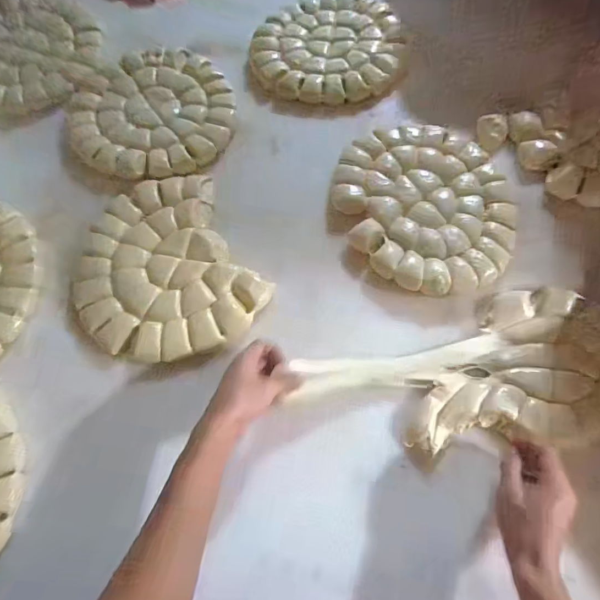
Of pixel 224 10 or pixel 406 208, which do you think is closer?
pixel 406 208

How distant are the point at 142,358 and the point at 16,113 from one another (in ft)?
1.751

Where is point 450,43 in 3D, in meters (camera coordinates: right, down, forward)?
(0.321, -0.544, 0.856)

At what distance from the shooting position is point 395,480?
1.518ft

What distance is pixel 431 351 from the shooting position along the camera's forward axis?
51.1 centimetres

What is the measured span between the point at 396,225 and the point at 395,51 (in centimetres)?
36.6

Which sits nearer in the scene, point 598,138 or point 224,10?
point 598,138

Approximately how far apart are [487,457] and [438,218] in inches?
12.60

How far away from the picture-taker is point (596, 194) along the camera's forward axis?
583 mm

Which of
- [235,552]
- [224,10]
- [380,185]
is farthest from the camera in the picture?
[224,10]

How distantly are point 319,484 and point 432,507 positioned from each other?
131mm

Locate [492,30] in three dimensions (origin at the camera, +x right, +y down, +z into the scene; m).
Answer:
(0.393, -0.549, 0.821)

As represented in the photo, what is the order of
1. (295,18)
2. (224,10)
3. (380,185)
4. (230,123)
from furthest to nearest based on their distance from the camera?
1. (224,10)
2. (295,18)
3. (230,123)
4. (380,185)

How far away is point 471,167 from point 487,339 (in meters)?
0.274

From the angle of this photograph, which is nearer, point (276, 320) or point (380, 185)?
point (276, 320)

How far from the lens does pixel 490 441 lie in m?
0.459

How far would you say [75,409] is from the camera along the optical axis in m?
0.497

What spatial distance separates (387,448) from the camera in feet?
1.552

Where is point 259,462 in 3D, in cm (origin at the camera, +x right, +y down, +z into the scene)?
(-4.6, 18.7, 45.8)

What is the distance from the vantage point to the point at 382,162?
0.610 metres

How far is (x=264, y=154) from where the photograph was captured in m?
0.670

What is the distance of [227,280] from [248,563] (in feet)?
1.101

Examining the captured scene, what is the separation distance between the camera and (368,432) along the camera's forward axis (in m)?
0.479
